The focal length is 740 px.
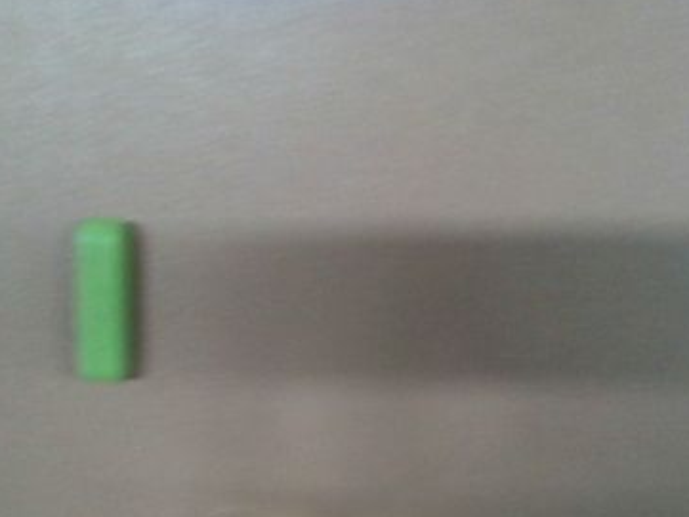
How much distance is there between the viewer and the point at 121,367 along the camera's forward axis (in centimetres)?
14.3

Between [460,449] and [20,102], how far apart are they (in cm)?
11.2

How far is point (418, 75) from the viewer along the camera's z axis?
14.2 centimetres

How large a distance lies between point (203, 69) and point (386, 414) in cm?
7.7

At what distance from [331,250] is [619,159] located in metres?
0.057

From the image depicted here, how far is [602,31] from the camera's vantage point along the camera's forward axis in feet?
0.459

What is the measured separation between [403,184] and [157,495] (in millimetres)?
83

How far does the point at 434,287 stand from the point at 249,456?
0.172ft

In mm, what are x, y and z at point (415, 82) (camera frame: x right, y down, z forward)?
(13, -33, 142)

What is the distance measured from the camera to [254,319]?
148 mm

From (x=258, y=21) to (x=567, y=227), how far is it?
7.1 cm

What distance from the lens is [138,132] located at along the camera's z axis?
14.4 cm

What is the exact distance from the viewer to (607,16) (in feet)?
0.458

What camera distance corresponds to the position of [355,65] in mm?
142

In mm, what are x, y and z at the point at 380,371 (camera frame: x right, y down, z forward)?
(7, 23, 149)

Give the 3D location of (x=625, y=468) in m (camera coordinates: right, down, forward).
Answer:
(0.058, 0.043, 0.151)

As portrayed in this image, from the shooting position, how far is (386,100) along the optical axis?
14.2cm

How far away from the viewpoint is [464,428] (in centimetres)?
15.0
